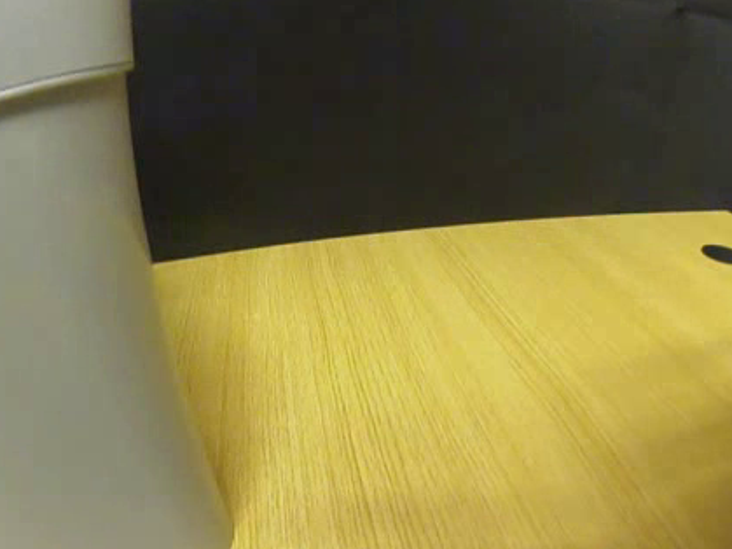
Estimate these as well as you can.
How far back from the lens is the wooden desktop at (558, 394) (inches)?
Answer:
13.6 inches
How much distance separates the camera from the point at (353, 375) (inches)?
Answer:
15.1 inches
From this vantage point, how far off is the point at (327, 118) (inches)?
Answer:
20.0 inches
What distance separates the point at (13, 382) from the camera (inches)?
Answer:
6.1 inches
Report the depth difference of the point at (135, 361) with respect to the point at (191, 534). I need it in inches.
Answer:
-1.6 inches
